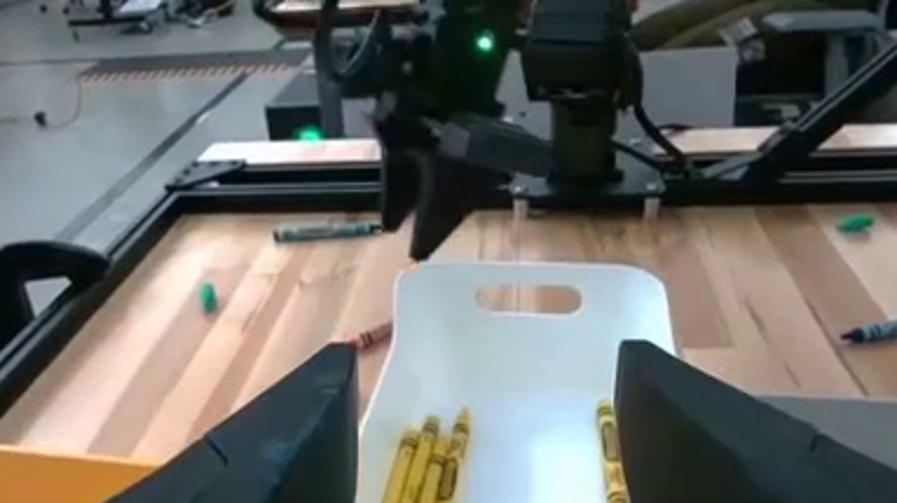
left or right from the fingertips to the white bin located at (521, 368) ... right
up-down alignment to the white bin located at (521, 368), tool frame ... 15.3 cm down
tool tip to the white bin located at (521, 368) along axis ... 28.2 cm
